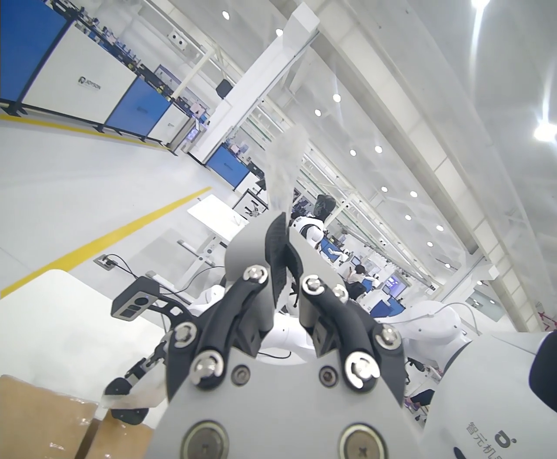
What's the range from the camera to pixel (56, 291)? (in centimeters)
46 centimeters.
hey which is further back, pixel (137, 169) or pixel (334, 131)
Pixel (334, 131).
I'd like to know the distance between pixel (129, 171) and the white partition panel located at (89, 84). (in centimeters)
108 centimeters.
How far is pixel (105, 99) from where the picture was taken? (in centimeters)
270 centimeters.
